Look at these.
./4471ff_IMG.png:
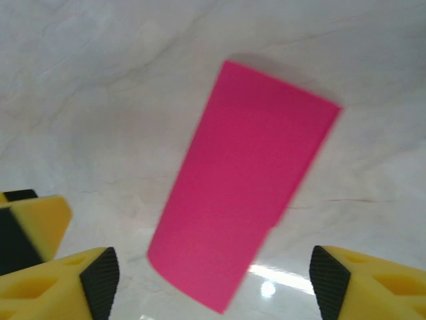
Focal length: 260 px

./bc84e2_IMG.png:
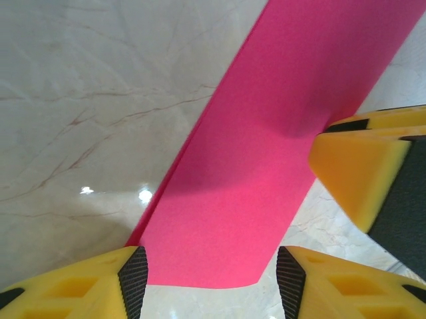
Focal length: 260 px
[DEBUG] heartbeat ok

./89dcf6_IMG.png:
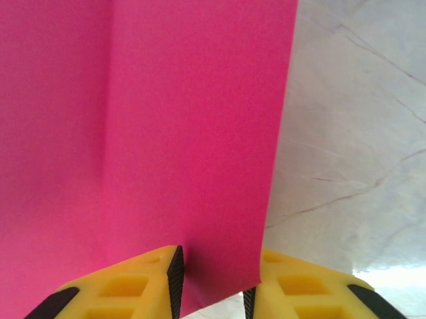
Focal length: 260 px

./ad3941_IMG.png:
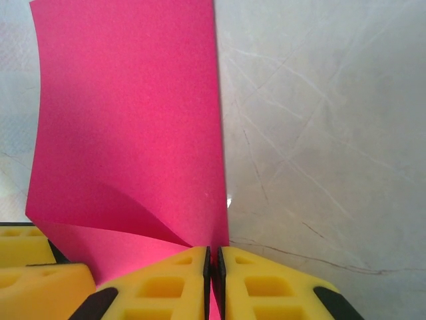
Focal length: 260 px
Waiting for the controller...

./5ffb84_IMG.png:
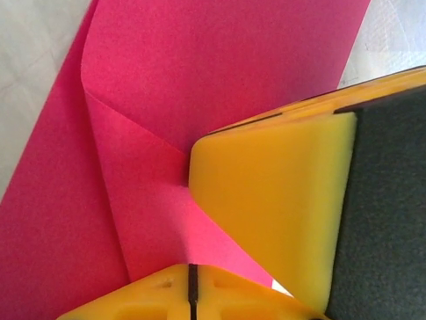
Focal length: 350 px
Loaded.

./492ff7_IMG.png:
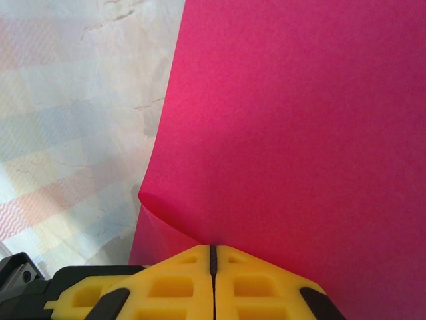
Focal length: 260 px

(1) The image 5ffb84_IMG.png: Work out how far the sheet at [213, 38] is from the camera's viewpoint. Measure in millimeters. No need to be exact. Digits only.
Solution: 81
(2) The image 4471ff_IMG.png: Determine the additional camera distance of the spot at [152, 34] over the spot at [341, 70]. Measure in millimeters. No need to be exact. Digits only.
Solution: 73
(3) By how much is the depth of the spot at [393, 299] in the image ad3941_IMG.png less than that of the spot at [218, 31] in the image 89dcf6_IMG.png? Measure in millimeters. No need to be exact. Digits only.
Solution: 26
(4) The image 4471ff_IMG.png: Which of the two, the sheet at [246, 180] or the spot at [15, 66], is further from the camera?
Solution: spot at [15, 66]
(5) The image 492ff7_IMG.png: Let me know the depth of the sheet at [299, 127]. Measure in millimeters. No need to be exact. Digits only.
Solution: 58
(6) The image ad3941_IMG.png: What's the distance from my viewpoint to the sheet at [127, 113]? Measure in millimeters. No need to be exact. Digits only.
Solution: 101
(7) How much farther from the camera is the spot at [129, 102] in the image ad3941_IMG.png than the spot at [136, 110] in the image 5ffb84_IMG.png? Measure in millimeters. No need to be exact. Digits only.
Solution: 30
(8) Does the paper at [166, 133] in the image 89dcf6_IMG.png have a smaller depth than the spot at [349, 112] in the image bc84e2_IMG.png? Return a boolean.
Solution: True
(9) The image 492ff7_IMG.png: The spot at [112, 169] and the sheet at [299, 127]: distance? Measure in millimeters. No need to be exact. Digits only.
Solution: 87
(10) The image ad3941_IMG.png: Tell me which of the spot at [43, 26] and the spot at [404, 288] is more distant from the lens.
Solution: spot at [43, 26]
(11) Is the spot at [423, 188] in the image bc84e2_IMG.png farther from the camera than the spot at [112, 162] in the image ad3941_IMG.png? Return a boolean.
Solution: False
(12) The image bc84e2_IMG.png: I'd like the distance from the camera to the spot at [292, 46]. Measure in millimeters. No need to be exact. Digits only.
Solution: 101
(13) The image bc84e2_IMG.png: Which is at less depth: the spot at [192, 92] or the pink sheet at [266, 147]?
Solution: spot at [192, 92]
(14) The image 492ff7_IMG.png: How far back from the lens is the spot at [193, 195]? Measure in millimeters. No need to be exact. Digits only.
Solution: 88
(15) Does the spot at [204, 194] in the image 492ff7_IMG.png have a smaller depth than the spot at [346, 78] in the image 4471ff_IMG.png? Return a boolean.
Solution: True
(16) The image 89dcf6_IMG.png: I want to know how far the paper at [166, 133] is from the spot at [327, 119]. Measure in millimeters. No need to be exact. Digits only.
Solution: 65
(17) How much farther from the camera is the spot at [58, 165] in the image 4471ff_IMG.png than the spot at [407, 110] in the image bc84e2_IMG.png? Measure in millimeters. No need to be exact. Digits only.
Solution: 198
